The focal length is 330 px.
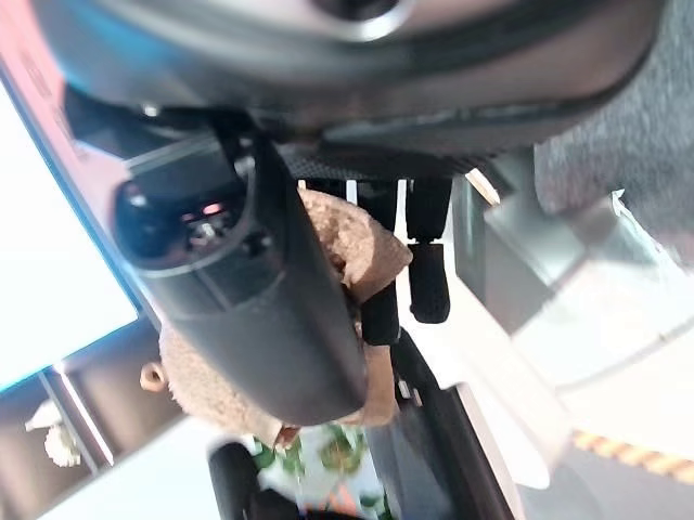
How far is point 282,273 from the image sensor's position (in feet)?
0.22

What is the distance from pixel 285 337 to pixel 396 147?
4.8cm

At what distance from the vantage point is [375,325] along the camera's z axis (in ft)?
0.46

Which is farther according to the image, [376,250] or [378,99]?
[376,250]

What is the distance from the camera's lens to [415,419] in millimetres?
184

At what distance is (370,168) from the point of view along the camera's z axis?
0.07 m

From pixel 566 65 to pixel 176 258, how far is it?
66 millimetres

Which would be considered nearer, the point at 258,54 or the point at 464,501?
the point at 258,54

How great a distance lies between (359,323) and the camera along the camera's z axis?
5.47 inches

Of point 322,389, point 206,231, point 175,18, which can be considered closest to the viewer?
point 175,18

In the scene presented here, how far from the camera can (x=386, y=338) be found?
0.14 metres

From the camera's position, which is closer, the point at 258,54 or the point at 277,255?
the point at 258,54

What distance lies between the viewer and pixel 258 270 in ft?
0.21

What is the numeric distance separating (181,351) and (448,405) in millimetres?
140

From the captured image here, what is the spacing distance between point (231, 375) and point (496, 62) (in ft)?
0.27

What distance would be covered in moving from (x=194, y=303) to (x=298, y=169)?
0.123 feet

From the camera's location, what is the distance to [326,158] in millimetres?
68

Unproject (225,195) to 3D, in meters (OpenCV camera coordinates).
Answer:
(-0.022, -0.014, 0.058)

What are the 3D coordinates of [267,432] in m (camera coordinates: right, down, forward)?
(-0.032, 0.066, 0.134)

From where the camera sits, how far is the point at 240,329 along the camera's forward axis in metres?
0.07

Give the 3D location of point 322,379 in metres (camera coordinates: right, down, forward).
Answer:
(-0.007, 0.030, 0.092)

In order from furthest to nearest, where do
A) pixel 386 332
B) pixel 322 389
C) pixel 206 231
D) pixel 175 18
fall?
pixel 386 332
pixel 322 389
pixel 206 231
pixel 175 18

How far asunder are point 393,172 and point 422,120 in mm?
22
